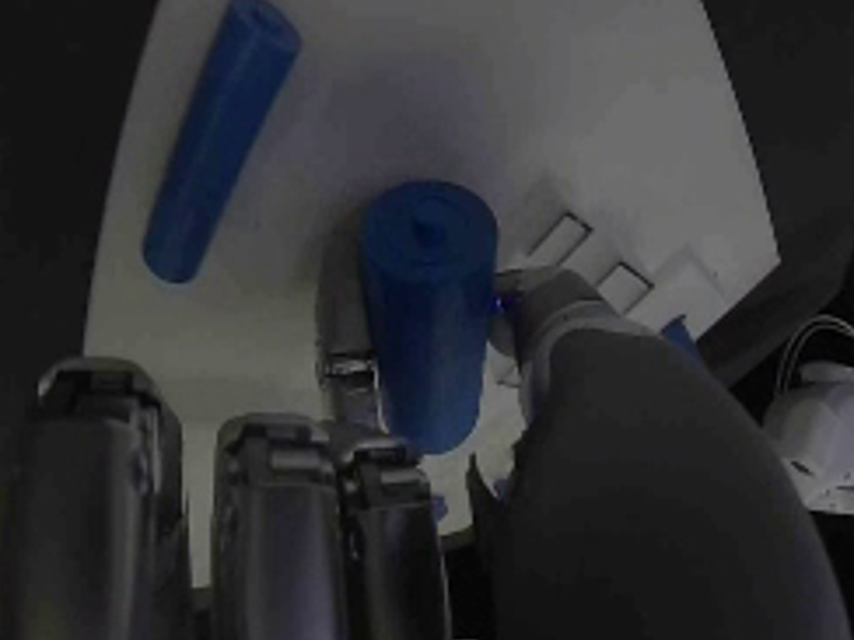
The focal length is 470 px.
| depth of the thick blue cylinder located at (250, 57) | 6.3 cm |
